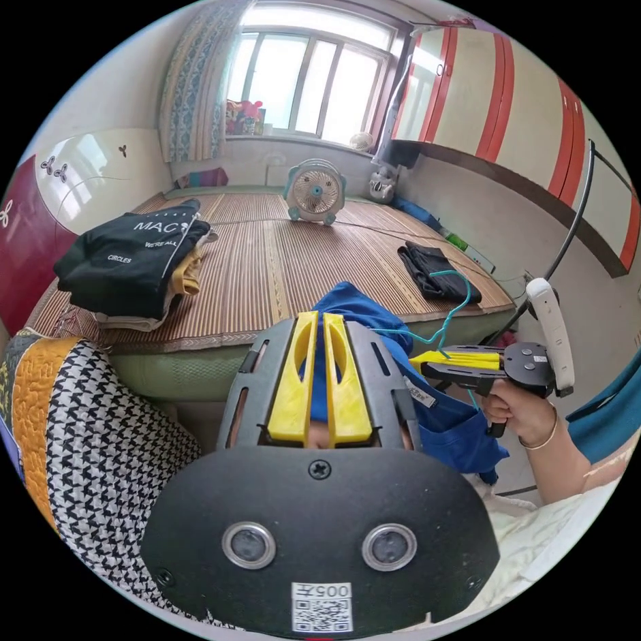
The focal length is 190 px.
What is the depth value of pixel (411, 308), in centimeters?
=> The camera is 61.7 cm from pixel (411, 308).
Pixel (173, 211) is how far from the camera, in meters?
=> Roughly 0.416 m from the viewpoint.
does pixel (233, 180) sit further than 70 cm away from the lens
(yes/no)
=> yes
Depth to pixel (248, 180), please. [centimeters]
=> Roughly 152.0 cm from the viewpoint.
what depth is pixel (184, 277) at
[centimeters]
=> Somewhere near 43.3 cm.
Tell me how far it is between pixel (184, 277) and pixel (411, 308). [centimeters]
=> Just about 70.4 cm.
